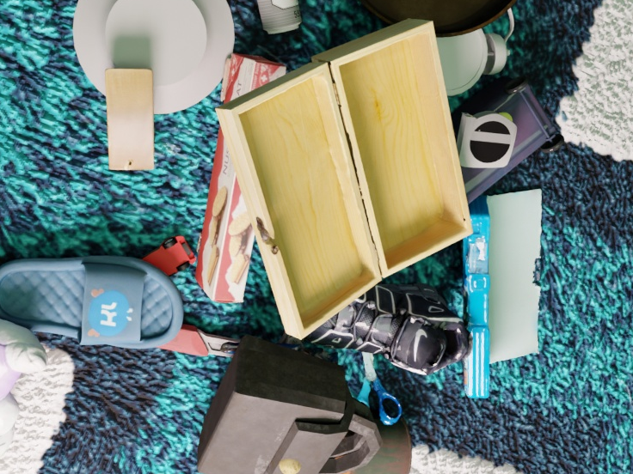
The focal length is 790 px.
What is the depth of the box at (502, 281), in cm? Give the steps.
Edges: (489, 195), (486, 398)
Actual size across the line of sight ≈ 26.4 cm
Size in the image = √((489 - 486)² + (398 - 195)²) = 203 px
Depth = focal length × actual size / size in the image = 790 × 26.4 / 203 = 102.7 cm
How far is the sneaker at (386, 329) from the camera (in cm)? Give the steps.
Edges: (303, 338), (470, 347)
Actual size across the line of sight ≈ 19.6 cm
Size in the image = √((470 - 303)² + (347 - 338)²) = 167 px
Depth = focal length × actual size / size in the image = 790 × 19.6 / 167 = 92.7 cm
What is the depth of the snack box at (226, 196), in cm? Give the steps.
Edges: (257, 56), (211, 300)
Actual size across the line of sight ≈ 27.9 cm
Size in the image = √((257 - 211)² + (300 - 56)²) = 248 px
Depth = focal length × actual size / size in the image = 790 × 27.9 / 248 = 88.9 cm
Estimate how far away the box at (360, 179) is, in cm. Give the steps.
Edges: (319, 53), (388, 276)
Actual size across the line of sight ≈ 23.8 cm
Size in the image = √((388 - 319)² + (276 - 53)²) = 233 px
Depth = focal length × actual size / size in the image = 790 × 23.8 / 233 = 80.7 cm
